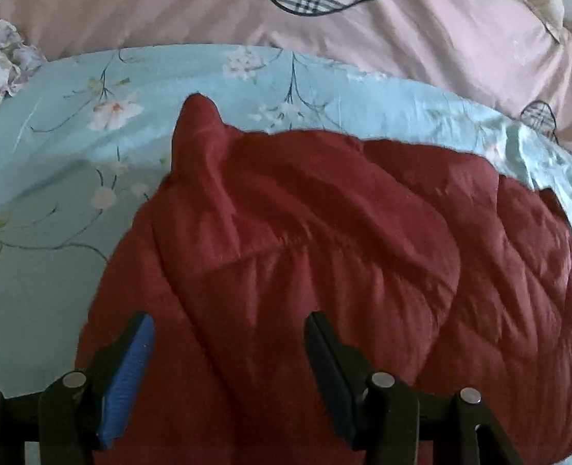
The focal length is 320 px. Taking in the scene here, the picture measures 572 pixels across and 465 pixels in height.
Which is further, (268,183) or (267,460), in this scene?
(268,183)

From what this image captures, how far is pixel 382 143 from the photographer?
0.832ft

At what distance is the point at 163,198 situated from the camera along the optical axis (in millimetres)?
166

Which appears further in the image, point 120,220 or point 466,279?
point 120,220

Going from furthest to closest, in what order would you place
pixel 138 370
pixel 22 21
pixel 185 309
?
1. pixel 22 21
2. pixel 185 309
3. pixel 138 370

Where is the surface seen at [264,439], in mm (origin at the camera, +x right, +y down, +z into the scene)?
(-5, 85, 111)

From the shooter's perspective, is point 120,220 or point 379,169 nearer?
point 379,169

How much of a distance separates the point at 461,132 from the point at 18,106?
673mm

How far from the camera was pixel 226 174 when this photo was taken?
0.185 m

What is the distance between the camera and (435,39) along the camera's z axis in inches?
15.94

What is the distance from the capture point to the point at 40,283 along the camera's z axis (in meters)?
0.199

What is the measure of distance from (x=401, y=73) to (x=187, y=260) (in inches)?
19.49

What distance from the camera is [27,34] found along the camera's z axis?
306 mm

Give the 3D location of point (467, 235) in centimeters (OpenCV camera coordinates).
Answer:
(12.7, 0.2, 19.5)

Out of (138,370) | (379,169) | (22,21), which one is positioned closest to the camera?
(138,370)

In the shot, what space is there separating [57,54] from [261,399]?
555mm

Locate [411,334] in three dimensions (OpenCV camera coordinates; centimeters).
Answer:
(6.6, 5.1, 15.0)

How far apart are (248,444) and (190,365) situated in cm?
4.3

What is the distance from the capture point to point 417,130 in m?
0.427

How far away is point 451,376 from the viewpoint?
138 mm

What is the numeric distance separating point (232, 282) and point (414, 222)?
120 mm

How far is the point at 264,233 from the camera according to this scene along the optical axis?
16.4cm

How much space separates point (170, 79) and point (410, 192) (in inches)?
12.66
